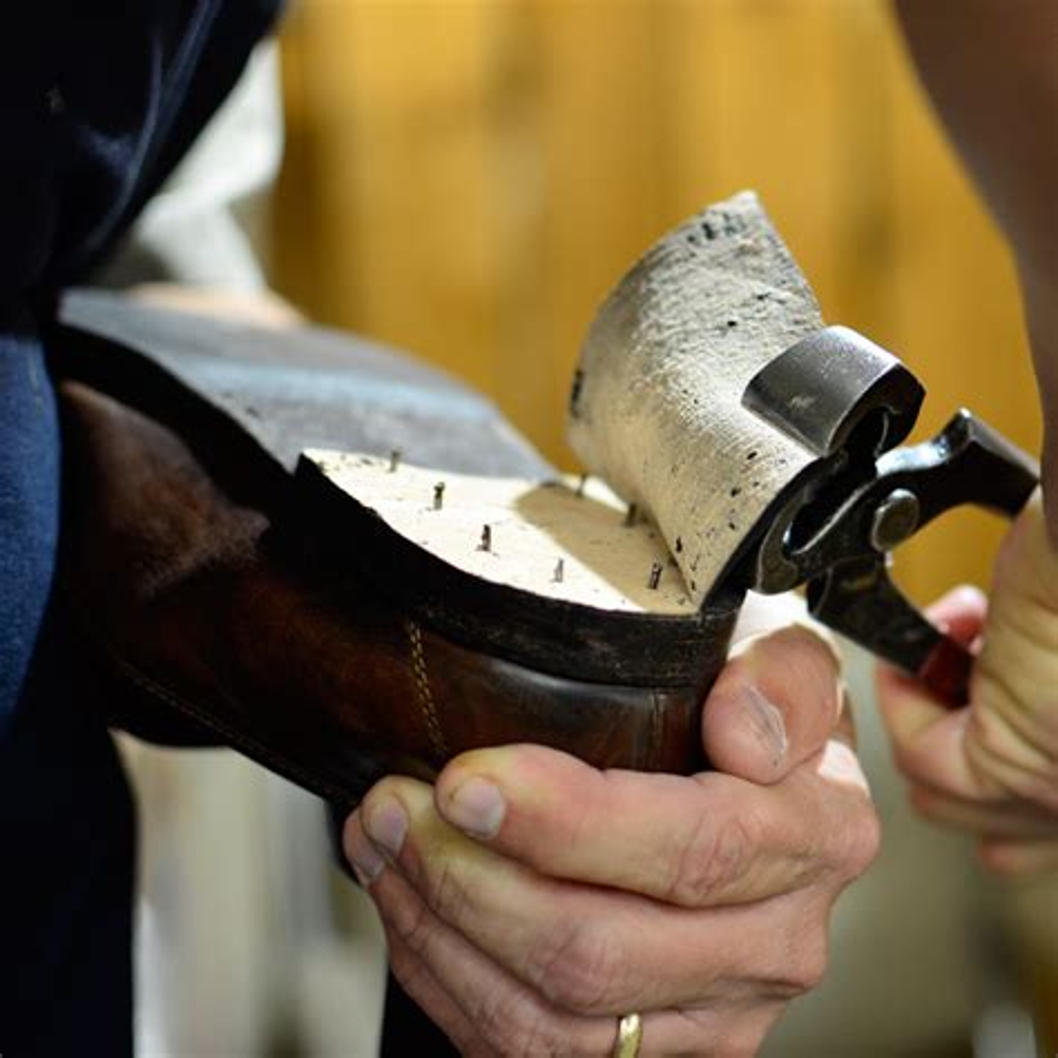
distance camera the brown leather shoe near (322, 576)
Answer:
About 51.8 centimeters
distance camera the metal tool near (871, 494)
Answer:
About 50.5 centimeters
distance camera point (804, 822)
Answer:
About 52.3 centimeters
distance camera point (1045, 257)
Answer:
About 46.9 centimeters
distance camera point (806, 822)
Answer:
About 52.4 centimeters
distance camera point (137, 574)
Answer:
About 55.4 centimeters
